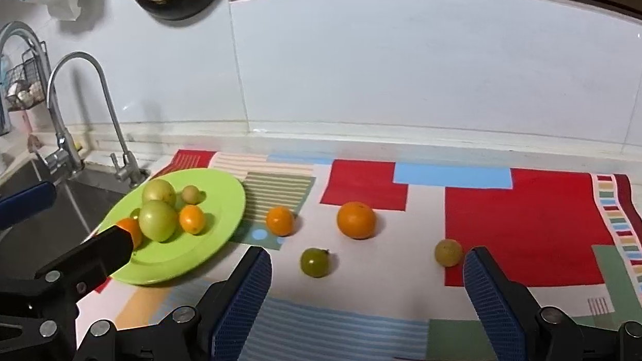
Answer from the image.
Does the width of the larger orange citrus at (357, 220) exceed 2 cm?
yes

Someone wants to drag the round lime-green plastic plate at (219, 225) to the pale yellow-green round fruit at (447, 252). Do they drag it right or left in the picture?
right

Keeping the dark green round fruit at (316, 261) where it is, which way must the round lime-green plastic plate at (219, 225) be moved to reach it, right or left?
right

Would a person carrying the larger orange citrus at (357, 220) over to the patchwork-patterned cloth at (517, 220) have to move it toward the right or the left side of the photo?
right

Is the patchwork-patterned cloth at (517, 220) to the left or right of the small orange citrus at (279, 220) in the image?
right

